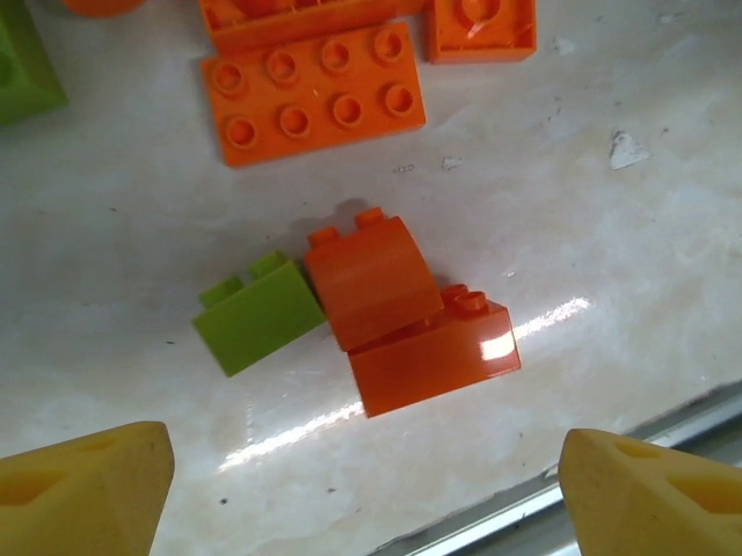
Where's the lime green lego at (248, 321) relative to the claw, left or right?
left

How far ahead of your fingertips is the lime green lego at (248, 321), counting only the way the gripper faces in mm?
approx. 36 mm

